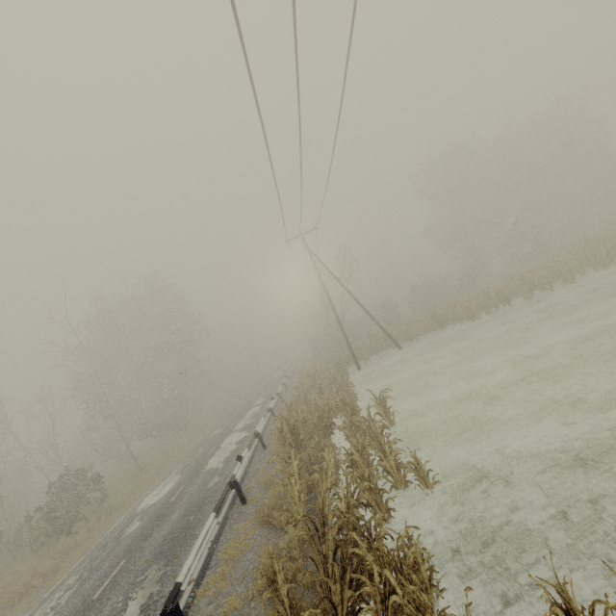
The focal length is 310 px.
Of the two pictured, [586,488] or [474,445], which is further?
[474,445]

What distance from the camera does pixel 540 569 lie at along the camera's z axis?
498 centimetres

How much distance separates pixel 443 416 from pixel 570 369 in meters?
4.48

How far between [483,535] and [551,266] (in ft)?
65.3

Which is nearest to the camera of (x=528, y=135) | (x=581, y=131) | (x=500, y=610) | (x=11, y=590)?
(x=500, y=610)

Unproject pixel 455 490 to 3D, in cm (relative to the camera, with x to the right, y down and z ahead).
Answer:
(365, 451, 761)

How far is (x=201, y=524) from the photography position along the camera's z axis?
10.6m

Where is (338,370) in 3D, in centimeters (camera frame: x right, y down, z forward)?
(251, 514, 2550)

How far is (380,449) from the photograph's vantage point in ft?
26.9

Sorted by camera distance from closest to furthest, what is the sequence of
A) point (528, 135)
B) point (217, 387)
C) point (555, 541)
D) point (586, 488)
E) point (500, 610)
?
point (500, 610), point (555, 541), point (586, 488), point (528, 135), point (217, 387)

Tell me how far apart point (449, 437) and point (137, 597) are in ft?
32.5

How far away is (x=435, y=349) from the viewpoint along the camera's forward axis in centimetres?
2058

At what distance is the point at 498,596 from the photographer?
4898mm

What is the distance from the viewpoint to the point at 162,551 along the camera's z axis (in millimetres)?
9945

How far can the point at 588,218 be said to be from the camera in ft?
112

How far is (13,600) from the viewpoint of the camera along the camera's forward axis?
1214 centimetres

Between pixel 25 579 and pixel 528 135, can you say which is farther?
pixel 528 135

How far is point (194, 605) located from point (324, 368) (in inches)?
1011

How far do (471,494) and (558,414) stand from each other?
3666mm

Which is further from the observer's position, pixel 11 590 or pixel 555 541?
pixel 11 590
